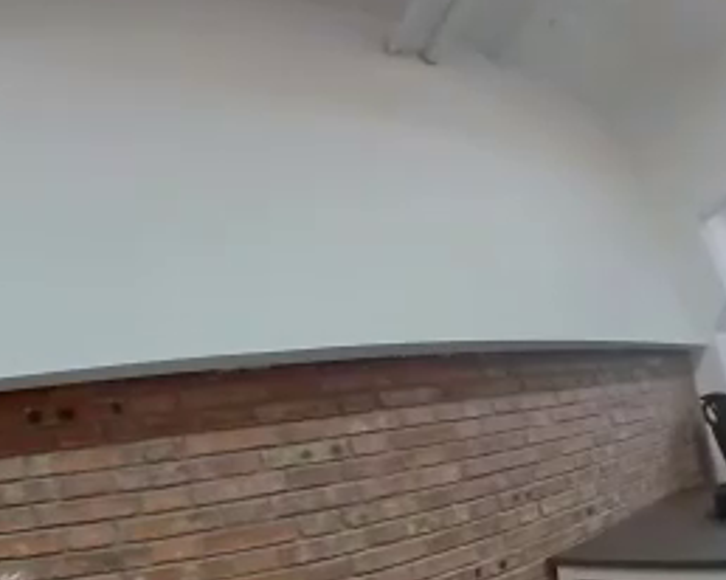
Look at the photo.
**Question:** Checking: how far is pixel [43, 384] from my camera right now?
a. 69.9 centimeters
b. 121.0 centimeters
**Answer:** a. 69.9 centimeters

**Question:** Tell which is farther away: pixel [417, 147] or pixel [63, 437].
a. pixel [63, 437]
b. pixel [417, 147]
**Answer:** b. pixel [417, 147]

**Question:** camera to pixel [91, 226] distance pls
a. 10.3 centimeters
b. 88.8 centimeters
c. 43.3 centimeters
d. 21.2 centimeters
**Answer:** b. 88.8 centimeters

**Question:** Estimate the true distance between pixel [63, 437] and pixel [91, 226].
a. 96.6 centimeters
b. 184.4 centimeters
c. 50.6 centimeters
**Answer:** c. 50.6 centimeters

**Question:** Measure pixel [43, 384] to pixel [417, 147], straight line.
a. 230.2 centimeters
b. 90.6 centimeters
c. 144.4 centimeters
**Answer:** c. 144.4 centimeters

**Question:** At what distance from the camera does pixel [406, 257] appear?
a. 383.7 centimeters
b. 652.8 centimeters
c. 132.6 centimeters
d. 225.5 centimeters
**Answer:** c. 132.6 centimeters

